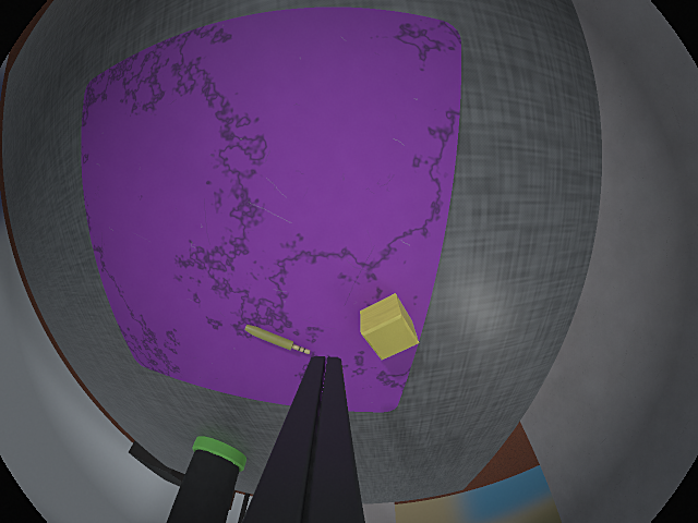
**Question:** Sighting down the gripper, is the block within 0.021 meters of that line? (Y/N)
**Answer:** N

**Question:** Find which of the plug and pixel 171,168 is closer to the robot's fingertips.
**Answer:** The plug is closer.

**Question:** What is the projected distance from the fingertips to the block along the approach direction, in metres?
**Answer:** 0.036 meters or so.

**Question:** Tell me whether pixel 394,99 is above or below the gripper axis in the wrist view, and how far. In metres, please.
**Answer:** Target offset 0.114 meters up.

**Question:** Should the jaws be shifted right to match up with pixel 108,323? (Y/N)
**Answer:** N

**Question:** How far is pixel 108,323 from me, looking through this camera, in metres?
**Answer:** 0.188 meters, roughly.

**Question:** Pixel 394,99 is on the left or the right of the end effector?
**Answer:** right

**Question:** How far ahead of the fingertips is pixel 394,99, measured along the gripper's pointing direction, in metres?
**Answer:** 0.059 meters forward.

